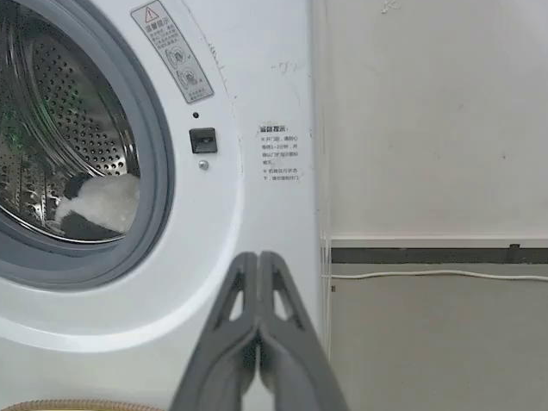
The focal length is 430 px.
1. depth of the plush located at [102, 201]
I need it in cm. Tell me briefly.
Estimated at 57.2 cm.
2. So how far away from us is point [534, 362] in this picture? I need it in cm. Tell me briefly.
Estimated at 70.4 cm.
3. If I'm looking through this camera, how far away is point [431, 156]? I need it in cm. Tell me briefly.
Maybe 87.7 cm.
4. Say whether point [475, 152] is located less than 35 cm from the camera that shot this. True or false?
false
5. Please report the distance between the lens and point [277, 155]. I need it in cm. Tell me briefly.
Around 34.3 cm.
